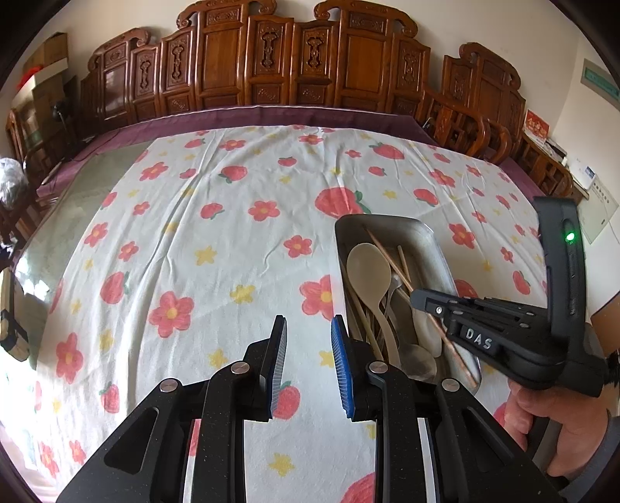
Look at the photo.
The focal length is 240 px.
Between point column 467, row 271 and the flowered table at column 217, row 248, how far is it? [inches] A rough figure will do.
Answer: It comes to 14 in.
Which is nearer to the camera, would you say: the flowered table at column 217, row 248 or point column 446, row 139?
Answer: The flowered table at column 217, row 248, it seems.
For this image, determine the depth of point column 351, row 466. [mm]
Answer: Close to 150 mm.
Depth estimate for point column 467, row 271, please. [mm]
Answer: Roughly 290 mm from the viewpoint.
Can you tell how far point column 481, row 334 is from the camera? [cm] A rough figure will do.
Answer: The depth is 11 cm.
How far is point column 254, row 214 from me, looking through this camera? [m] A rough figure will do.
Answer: 0.32 m from the camera.
